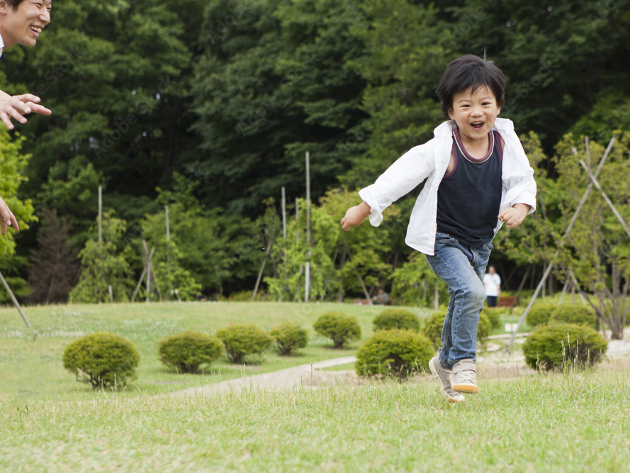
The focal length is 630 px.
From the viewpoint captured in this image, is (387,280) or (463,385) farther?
(387,280)

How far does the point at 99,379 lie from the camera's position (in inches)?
350

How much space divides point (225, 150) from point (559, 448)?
31.7 m

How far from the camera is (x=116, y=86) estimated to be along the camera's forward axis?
35.0m

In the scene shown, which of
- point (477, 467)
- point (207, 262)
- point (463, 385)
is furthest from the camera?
point (207, 262)

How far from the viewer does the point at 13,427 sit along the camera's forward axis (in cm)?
351

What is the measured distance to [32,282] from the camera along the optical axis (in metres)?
27.8

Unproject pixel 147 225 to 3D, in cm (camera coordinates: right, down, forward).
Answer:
(-728, -46, 2742)

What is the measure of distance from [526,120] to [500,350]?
17.9 meters

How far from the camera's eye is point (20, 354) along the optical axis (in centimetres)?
1111

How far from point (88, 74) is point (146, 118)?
187 inches

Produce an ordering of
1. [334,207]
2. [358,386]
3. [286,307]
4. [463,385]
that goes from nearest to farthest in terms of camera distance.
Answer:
[463,385] < [358,386] < [286,307] < [334,207]

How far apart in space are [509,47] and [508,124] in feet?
83.8

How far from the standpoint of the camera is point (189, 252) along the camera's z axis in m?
28.9

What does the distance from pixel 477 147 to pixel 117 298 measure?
20.3 metres

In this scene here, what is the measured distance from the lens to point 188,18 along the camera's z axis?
36.3 metres

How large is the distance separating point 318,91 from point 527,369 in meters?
23.5

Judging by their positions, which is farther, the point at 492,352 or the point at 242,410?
the point at 492,352

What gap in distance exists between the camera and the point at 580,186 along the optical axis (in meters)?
17.2

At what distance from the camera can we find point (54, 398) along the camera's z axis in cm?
787

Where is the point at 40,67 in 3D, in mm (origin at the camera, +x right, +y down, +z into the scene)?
(-13274, -8199, 30551)

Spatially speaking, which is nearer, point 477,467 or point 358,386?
point 477,467

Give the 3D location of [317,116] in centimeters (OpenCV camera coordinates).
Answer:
(14, -578, 3034)
